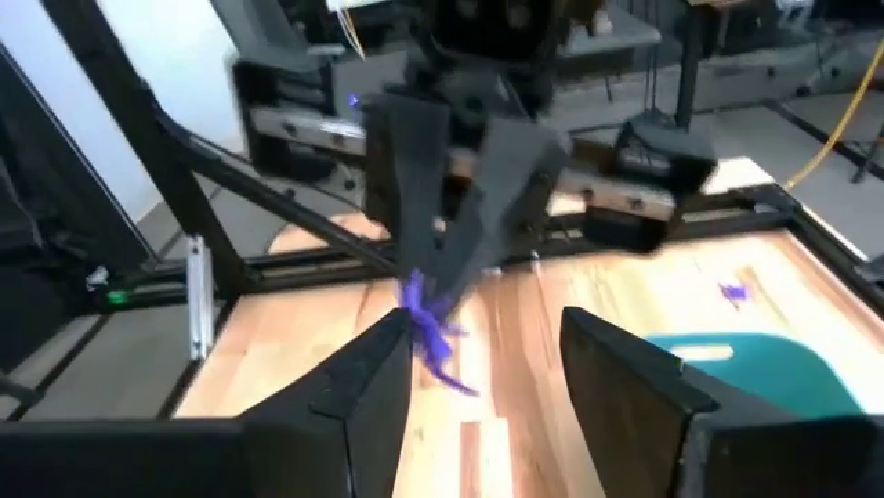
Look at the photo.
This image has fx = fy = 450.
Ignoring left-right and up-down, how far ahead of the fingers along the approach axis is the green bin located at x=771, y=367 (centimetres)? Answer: To be level with the green bin located at x=771, y=367, the gripper must still advance 18.9 cm.
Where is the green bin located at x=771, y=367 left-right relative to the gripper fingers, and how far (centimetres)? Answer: The horizontal offset in the image from the tool tip to the green bin located at x=771, y=367 is 23.5 cm to the right.
